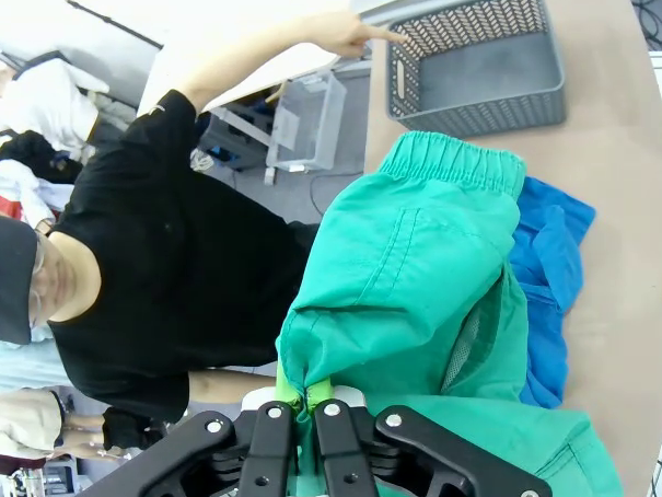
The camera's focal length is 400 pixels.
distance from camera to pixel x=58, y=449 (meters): 2.00
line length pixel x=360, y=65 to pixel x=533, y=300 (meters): 1.88
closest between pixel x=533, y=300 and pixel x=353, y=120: pixel x=533, y=300
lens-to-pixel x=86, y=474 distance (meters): 3.38
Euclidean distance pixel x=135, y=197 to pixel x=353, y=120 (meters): 1.63
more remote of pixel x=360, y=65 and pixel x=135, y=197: pixel x=360, y=65
